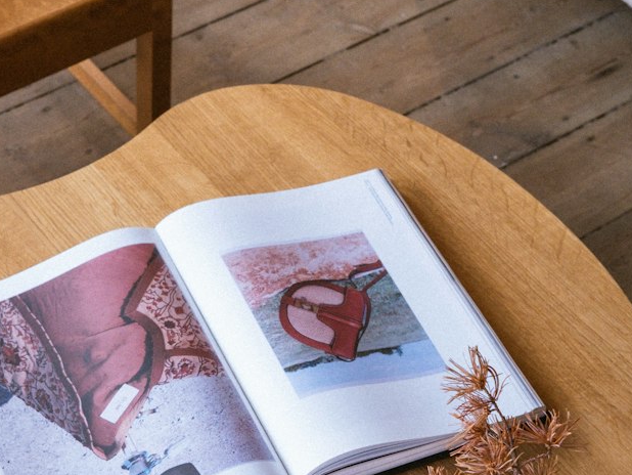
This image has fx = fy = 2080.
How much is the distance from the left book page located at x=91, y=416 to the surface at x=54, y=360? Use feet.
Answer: 0.2
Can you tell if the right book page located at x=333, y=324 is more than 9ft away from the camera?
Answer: no
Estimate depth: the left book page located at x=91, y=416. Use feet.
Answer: 5.1
